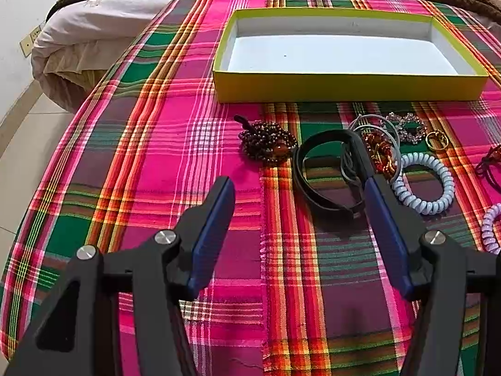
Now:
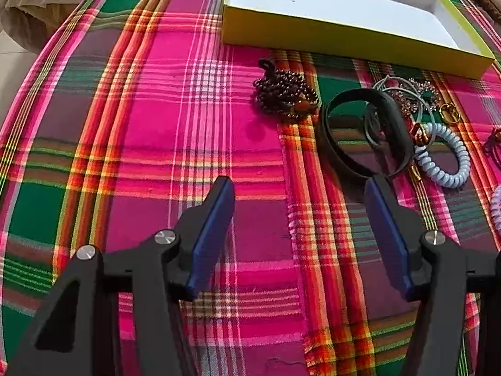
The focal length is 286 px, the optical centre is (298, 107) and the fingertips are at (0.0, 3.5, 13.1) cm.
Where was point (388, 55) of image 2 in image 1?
[374, 94]
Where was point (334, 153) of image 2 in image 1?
[303, 190]
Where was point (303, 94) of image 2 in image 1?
[284, 140]
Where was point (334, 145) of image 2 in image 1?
[303, 183]
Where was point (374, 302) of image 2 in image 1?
[333, 321]
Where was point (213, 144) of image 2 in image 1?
[205, 187]
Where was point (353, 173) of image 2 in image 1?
[320, 207]
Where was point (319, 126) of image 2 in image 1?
[293, 167]
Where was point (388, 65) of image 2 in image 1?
[374, 103]
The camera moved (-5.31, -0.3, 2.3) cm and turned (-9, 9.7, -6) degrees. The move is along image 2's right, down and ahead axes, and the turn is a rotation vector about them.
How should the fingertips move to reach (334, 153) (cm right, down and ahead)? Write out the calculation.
Same point in image 1: (303, 190)
Lens distortion: small
Without the rotation = (303, 190) rotated by (9, -9.7, 6) degrees = (249, 141)
Disparity in x = 249 − 334 = -85 px
Pixels from centre = 249 − 298 = -49 px
Depth = (focal length × move right − pixels from centre × move ahead) / disparity = (286 × (-5.31) − (-49) × 2.3) / (-85) = (-1518.66 − (-112.7)) / (-85) = -1405.96 / (-85) = 16.5 cm
Right of the camera = (x − centre x) × depth / focal length = (334 − 298) × 16.5 / 286 = 2.1 cm
Down from the camera = (y − centre y) × depth / focal length = (153 − 107) × 16.5 / 286 = 2.7 cm
From the fingertips = (right, down, depth) − fingertips = (2.1, 2.7, 16.5) − (0.0, 3.5, 13.1) = (2.1, -0.8, 3.4) cm
Would closing now pinch that exact spot? no
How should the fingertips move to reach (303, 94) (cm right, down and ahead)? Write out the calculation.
Same point in image 1: (284, 140)
Lens distortion: small
Without the rotation = (284, 140) rotated by (9, -9.7, 6) degrees = (234, 91)
Disparity in x = 234 − 303 = -69 px
Pixels from centre = 234 − 298 = -64 px
Depth = (focal length × move right − pixels from centre × move ahead) / disparity = (286 × (-5.31) − (-64) × 2.3) / (-69) = (-1518.66 − (-147.2)) / (-69) = -1371.46 / (-69) = 19.9 cm
Right of the camera = (x − centre x) × depth / focal length = (303 − 298) × 19.9 / 286 = 0.3 cm
Down from the camera = (y − centre y) × depth / focal length = (94 − 107) × 19.9 / 286 = -0.9 cm
From the fingertips = (right, down, depth) − fingertips = (0.3, -0.9, 19.9) − (0.0, 3.5, 13.1) = (0.3, -4.4, 6.8) cm
Would closing now pinch that exact spot? no
